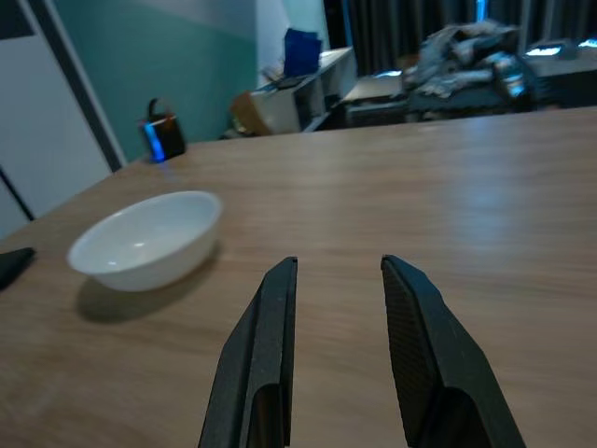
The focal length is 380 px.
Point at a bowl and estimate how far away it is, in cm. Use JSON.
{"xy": [147, 239], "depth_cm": 38.9}
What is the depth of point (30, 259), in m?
0.45
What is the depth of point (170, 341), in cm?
27.8
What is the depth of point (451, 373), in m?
0.07
